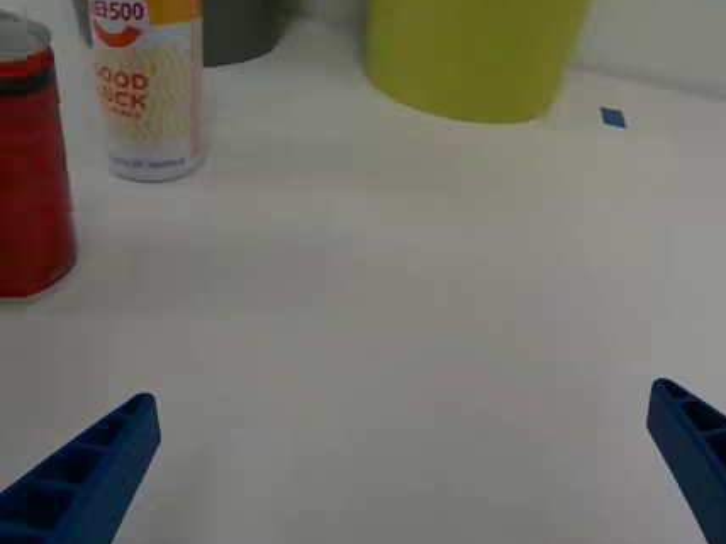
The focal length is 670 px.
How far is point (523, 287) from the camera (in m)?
0.337
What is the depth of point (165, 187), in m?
0.361
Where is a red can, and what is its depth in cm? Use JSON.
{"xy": [38, 239], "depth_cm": 26.0}
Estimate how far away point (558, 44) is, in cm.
48.5
